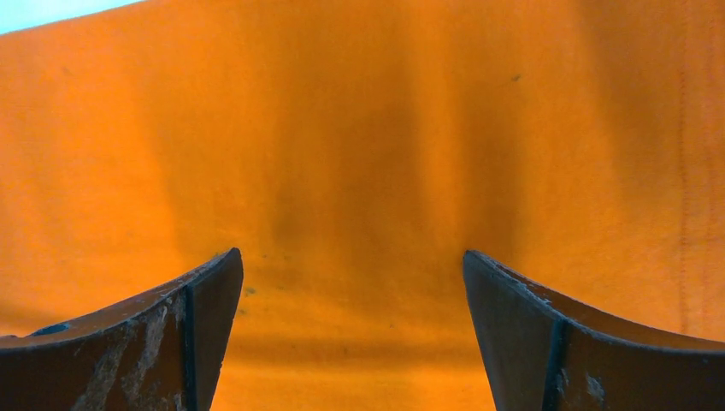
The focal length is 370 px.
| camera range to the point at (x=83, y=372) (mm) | 62 |
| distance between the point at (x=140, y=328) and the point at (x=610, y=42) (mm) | 161 |
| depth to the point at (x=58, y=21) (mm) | 163 |
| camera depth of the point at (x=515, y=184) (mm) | 140 |
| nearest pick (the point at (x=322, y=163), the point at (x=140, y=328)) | point at (x=140, y=328) |
